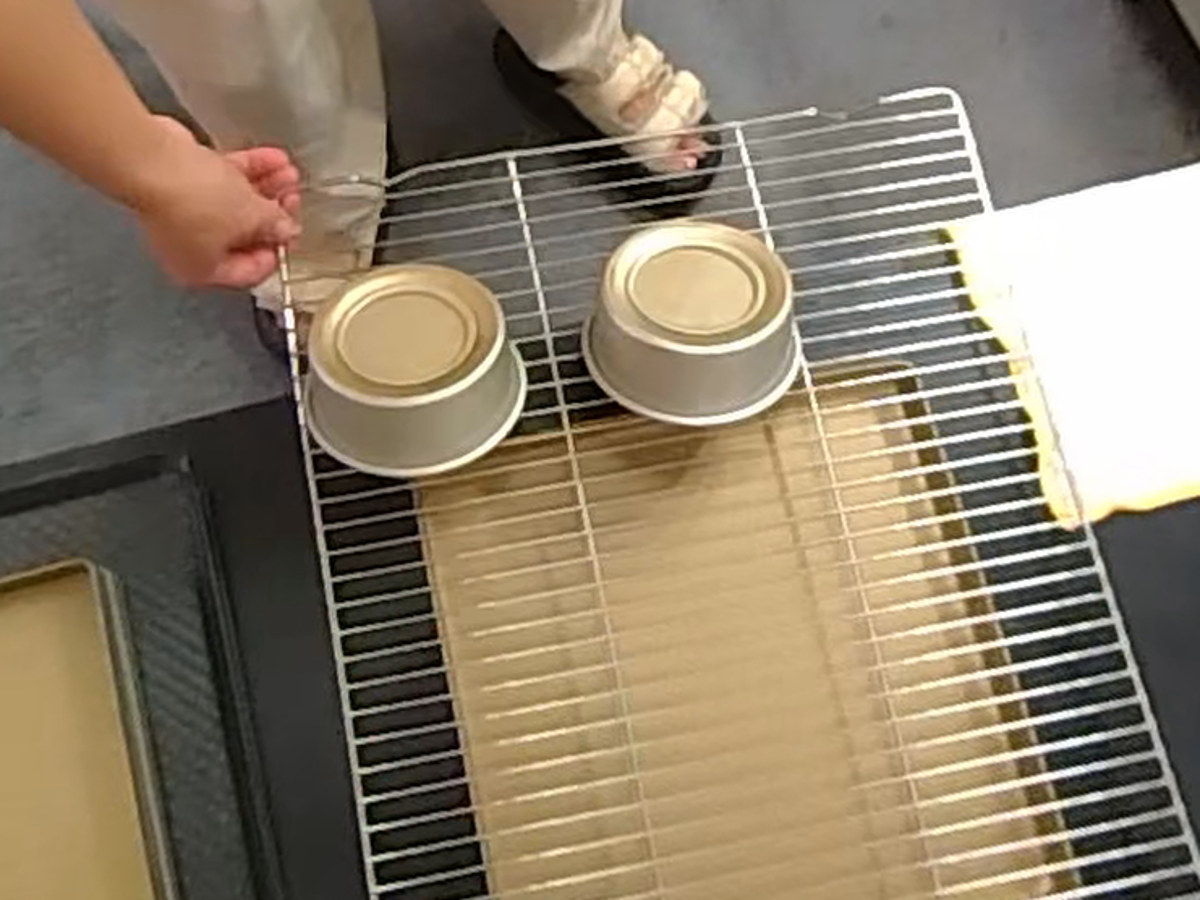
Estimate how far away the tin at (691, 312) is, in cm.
60.9
